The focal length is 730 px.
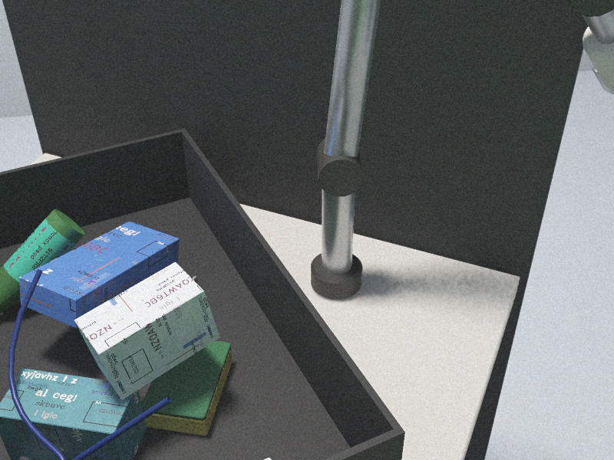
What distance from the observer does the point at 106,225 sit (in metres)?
1.083

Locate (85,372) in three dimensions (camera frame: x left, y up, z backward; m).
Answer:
(0.259, -0.167, -0.860)

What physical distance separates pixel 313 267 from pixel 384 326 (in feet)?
0.394

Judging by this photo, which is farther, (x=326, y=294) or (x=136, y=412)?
(x=326, y=294)

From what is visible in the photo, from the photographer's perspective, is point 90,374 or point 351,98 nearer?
point 351,98

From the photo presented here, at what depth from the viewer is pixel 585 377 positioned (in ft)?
6.235

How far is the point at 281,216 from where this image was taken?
3.623 ft

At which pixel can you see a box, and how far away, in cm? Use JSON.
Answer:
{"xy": [69, 417], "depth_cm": 71.9}

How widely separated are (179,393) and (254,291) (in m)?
0.197

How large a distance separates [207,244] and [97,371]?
0.849 ft

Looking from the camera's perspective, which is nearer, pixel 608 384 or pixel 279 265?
pixel 279 265

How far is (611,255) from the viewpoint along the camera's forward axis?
228.9 centimetres

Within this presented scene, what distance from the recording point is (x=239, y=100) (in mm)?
1024

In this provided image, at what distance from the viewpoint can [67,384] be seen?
75.2 centimetres

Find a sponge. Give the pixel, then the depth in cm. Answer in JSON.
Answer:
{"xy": [190, 391], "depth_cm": 79.6}

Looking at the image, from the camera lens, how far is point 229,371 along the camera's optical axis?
0.860 m

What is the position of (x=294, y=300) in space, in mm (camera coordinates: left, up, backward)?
(14, -78, -809)

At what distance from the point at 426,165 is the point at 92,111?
0.540 m

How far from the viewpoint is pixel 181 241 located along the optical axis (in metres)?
1.054
